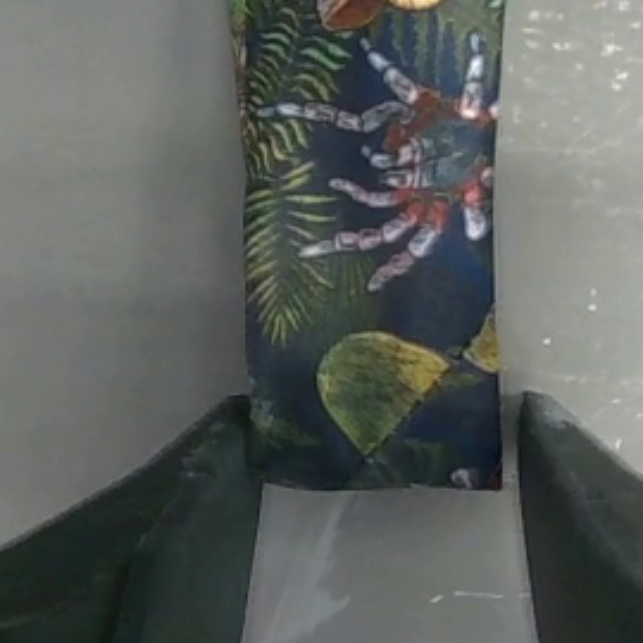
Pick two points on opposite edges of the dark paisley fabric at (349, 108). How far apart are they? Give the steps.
Actual size ≈ 3.4 cm
Endpoints: (241, 108), (496, 108)
Size in pixels = 496 − 241 = 255 px
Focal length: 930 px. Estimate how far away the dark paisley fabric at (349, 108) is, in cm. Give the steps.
Distance = focal length × actual size ÷ size in pixels = 930 × 3.4 ÷ 255 = 12.4 cm
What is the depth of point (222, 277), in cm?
14.6
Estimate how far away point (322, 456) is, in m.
0.132
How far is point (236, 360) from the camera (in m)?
0.150
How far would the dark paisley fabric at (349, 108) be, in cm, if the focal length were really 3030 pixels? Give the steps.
Distance = focal length × actual size ÷ size in pixels = 3030 × 3.4 ÷ 255 = 40.4 cm
